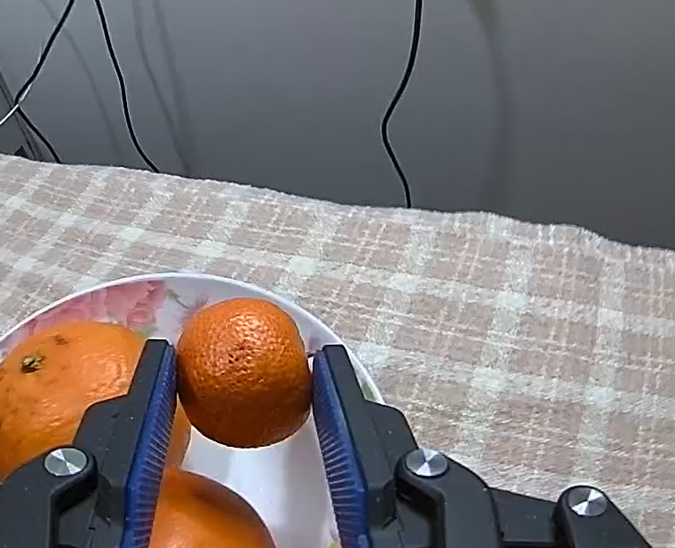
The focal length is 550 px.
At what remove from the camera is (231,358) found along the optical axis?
11.5 centimetres

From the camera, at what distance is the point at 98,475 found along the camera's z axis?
0.248 ft

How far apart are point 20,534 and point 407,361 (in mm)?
172

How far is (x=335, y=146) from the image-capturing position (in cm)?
44.7

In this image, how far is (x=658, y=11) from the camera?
0.27 metres

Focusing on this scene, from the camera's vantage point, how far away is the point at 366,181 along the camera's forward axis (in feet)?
1.52

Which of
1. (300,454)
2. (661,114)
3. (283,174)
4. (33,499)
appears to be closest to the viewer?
(33,499)

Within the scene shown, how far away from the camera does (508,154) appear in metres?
0.40

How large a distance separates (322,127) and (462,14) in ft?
0.51

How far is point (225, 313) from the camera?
0.409ft

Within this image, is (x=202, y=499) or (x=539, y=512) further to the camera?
(x=202, y=499)

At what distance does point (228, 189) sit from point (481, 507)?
249 millimetres

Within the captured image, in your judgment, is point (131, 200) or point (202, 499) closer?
point (202, 499)

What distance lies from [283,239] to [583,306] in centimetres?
14.5

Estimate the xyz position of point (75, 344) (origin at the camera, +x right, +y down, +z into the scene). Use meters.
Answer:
(-0.081, 0.023, 0.157)

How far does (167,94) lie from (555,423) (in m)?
0.42

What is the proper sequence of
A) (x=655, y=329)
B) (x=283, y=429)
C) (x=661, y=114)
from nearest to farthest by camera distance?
(x=283, y=429) < (x=655, y=329) < (x=661, y=114)

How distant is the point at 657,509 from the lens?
0.16m

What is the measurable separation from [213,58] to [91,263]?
23.1 cm

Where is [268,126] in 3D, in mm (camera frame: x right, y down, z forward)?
(-57, -126, 454)

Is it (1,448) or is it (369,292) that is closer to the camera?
(1,448)

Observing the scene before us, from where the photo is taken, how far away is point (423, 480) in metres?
0.08

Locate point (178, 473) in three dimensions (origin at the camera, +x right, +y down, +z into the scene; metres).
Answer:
(-0.039, 0.052, 0.131)
